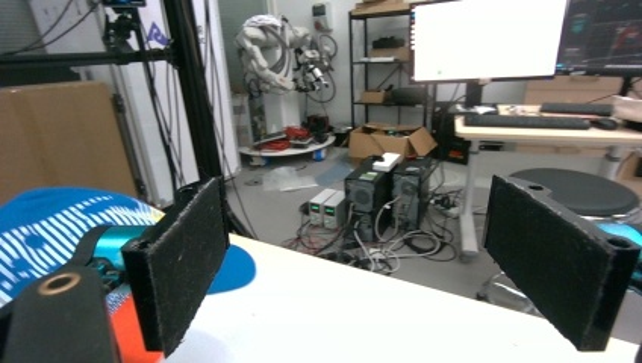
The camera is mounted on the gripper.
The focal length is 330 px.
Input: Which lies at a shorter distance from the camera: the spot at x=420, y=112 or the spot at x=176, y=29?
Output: The spot at x=176, y=29 is closer to the camera.
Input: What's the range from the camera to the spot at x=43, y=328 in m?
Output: That's 0.05 meters.
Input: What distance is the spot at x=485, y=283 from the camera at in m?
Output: It's roughly 1.42 meters from the lens.
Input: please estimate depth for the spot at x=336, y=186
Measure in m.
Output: 2.53 meters from the camera.
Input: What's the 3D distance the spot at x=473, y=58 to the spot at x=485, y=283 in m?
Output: I'd say 1.01 meters.
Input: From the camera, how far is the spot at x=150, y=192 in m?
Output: It's 1.96 meters away.
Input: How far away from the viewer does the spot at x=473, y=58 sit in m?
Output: 1.51 meters.
